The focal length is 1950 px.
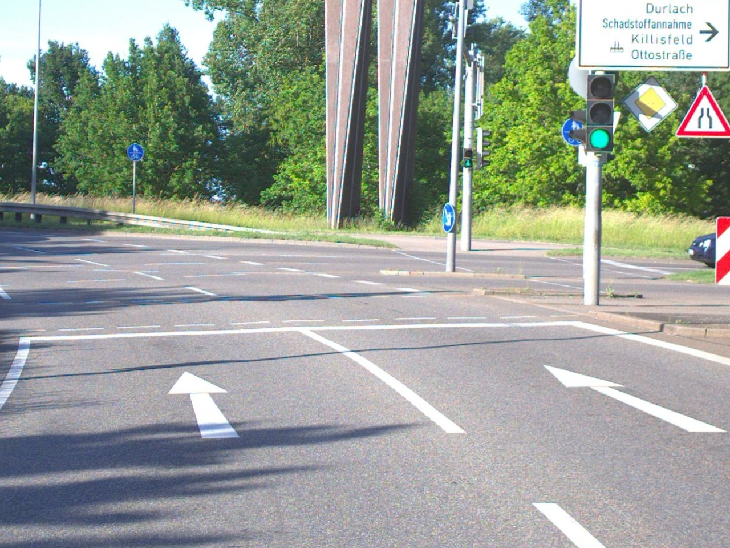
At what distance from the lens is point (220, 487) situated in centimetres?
1080

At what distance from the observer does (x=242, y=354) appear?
19577 millimetres

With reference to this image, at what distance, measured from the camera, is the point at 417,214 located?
6851 centimetres

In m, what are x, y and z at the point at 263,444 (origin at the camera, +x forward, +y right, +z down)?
(12.47, -0.65, 1.08)

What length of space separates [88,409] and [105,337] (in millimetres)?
7669

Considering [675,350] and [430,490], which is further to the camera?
[675,350]

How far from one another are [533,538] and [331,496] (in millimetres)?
1724

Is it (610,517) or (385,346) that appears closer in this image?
(610,517)

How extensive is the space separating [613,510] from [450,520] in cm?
93

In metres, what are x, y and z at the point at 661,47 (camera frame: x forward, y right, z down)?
(27.99, 4.23, -3.21)

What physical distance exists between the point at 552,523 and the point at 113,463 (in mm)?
3247

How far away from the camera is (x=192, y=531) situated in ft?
30.4

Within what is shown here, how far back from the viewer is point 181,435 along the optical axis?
13127mm

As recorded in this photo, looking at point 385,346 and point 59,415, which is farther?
point 385,346

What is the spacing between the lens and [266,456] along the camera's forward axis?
1202 centimetres

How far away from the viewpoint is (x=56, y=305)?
92.6ft

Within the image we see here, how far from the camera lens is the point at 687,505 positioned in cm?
1023

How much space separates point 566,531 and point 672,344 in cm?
1173

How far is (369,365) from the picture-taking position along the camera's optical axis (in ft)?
59.8

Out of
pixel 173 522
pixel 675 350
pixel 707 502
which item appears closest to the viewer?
pixel 173 522

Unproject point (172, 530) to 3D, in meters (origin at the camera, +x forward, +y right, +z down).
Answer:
(9.42, -0.93, 1.22)

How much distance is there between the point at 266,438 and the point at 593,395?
3649 millimetres

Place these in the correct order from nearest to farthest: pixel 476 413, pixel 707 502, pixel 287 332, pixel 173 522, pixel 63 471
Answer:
pixel 173 522 → pixel 707 502 → pixel 63 471 → pixel 476 413 → pixel 287 332
